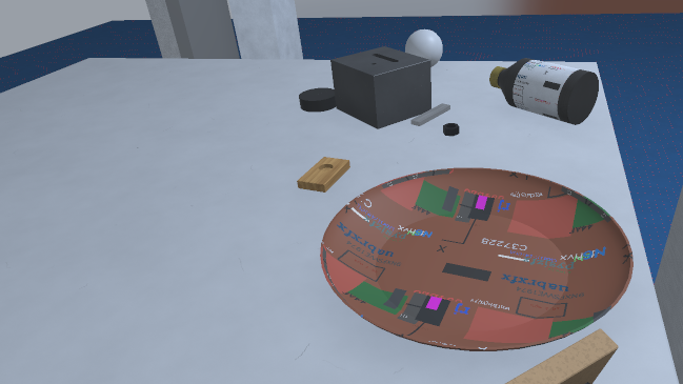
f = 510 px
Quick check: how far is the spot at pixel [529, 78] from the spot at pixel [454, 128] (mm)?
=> Roughly 124 mm.
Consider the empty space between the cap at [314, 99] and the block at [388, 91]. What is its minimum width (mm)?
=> Roughly 5 mm.
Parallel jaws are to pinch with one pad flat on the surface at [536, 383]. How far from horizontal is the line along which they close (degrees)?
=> Roughly 76 deg.
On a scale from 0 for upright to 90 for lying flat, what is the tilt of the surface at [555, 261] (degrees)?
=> Roughly 90 deg.
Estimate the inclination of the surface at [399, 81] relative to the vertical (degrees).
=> Roughly 0 deg.
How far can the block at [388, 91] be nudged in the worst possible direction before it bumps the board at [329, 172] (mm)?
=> Roughly 115 mm.
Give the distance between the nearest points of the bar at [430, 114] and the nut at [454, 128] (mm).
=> Roughly 39 mm.
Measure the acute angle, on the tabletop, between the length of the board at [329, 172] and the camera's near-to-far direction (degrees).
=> Roughly 31 deg.
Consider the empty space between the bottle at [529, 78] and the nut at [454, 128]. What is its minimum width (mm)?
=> Roughly 92 mm.
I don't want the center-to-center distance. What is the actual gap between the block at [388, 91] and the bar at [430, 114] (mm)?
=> Roughly 5 mm.
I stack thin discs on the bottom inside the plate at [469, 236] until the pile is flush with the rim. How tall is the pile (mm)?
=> Roughly 28 mm.
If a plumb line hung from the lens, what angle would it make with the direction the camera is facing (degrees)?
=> Roughly 61 deg.
